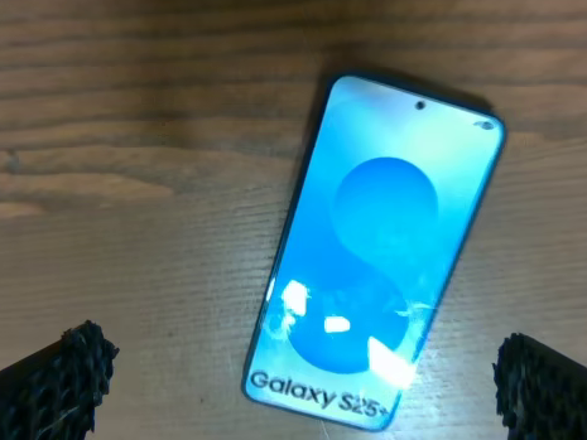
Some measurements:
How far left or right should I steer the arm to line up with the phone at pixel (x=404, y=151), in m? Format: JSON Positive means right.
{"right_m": 0.041}
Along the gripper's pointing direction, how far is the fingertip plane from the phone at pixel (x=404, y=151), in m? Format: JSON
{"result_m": 0.088}
